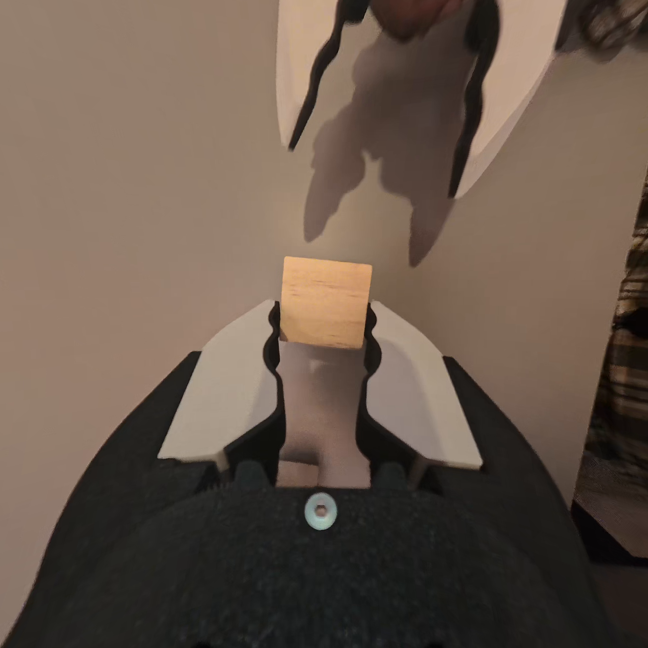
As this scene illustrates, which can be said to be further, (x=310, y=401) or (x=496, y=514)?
(x=310, y=401)

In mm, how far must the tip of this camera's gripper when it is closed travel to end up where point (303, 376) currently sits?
110

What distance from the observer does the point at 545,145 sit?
21.3 centimetres

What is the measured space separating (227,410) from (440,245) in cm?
21.3

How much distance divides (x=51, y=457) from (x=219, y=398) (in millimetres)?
299

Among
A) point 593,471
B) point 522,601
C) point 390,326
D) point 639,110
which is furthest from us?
point 593,471

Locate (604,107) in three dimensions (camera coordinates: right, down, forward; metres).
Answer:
(0.216, -0.167, 0.210)

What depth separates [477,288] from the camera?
22.6 cm

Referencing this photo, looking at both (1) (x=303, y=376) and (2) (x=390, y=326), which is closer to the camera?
(2) (x=390, y=326)

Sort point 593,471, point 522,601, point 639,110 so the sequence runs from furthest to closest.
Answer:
point 593,471, point 639,110, point 522,601

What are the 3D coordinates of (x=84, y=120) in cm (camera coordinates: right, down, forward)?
(-19.3, -16.4, 22.0)

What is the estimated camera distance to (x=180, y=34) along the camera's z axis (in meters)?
0.212

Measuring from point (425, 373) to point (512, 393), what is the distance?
7.94 inches

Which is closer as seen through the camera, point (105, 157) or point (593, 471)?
point (105, 157)

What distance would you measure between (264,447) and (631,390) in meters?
0.385

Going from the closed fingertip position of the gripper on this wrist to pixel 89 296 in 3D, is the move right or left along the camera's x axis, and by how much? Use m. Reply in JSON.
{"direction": "left", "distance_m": 0.201}

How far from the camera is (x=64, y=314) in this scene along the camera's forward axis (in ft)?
0.774

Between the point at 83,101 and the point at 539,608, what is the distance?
361 millimetres

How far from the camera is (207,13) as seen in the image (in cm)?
21.0

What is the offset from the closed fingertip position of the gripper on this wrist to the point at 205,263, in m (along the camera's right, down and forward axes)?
(-0.099, -0.041, 0.086)

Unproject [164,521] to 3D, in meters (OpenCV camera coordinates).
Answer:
(-0.028, 0.034, 0.047)

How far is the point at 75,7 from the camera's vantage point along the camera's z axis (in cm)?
21.1

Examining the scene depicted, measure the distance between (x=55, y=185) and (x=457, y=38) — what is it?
13.38 inches

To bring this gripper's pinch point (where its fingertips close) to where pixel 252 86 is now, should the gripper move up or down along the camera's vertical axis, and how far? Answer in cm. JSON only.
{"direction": "up", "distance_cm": 17.7}

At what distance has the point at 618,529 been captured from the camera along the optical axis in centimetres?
99.7

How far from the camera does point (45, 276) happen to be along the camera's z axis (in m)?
0.233

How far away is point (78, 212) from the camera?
0.227 metres
